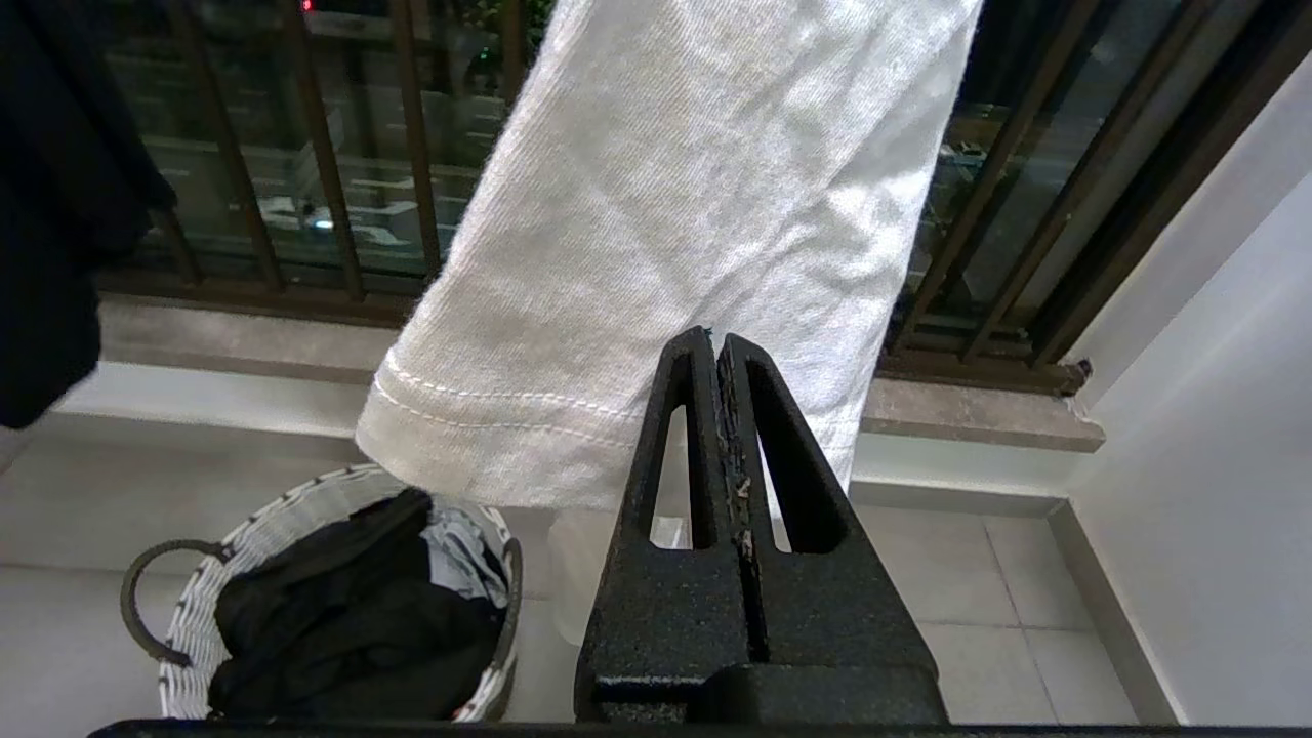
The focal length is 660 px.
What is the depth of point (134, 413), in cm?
113.2
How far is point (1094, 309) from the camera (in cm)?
106.3
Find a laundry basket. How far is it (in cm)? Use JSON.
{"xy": [321, 503], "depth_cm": 82.1}
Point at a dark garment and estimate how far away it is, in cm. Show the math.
Pixel: (362, 644)
Edges: (217, 603), (490, 603)
Apparent span = 490 − 217 = 273 px
True span ≈ 29.9 cm
Depth = focal length × true span / apparent span = 660 × 29.9 / 273 = 72.3 cm
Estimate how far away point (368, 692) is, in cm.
65.6
